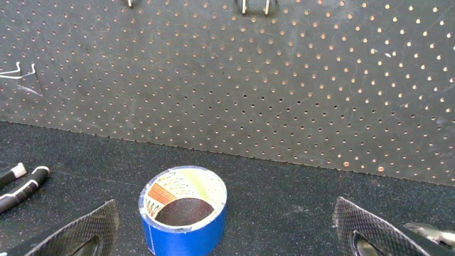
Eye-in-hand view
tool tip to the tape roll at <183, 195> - 0.20 meters
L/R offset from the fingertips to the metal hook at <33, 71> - Left by 0.33 meters
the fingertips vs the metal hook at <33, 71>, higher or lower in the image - Lower
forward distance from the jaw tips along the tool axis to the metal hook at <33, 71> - 0.31 meters
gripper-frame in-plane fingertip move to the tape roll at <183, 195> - Left by 0.06 meters, down by 0.14 meters
